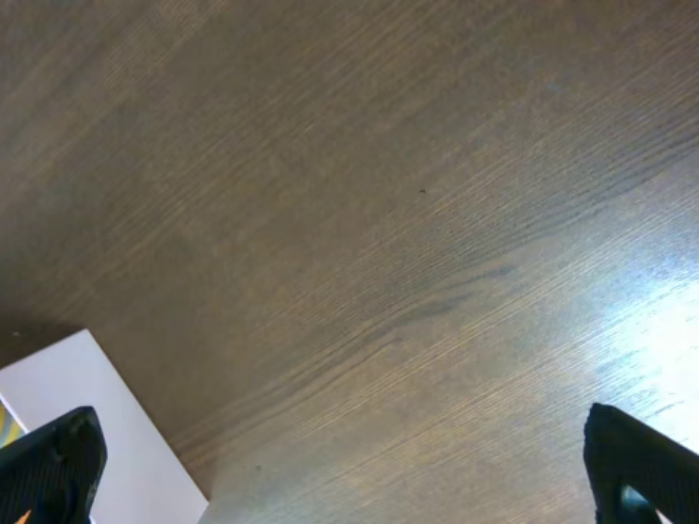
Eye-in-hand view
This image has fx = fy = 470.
**Question:** Work out how far the point at [191, 191] is from the camera's viewpoint. Answer in a sentence.
**Answer:** In camera coordinates, the point at [191, 191] has a depth of 14.2 inches.

**Question:** Work out how far the point at [570, 93] is from the camera's viewpoint. Answer in a sentence.
**Answer:** In camera coordinates, the point at [570, 93] has a depth of 12.7 inches.

**Question:** Work out how far the point at [407, 105] is from the camera's viewpoint. Answer in a sentence.
**Answer:** In camera coordinates, the point at [407, 105] has a depth of 13.1 inches.

**Question:** Work out how far the point at [597, 272] is from the camera's viewpoint. Answer in a sentence.
**Answer:** In camera coordinates, the point at [597, 272] has a depth of 13.4 inches.

**Question:** Work out how far the point at [658, 272] is from the camera's viewpoint. Answer in a sentence.
**Answer:** In camera coordinates, the point at [658, 272] has a depth of 13.2 inches.

**Question:** Work out how far the point at [102, 459] is from the camera's viewpoint. Answer in a sentence.
**Answer:** In camera coordinates, the point at [102, 459] has a depth of 3.7 inches.

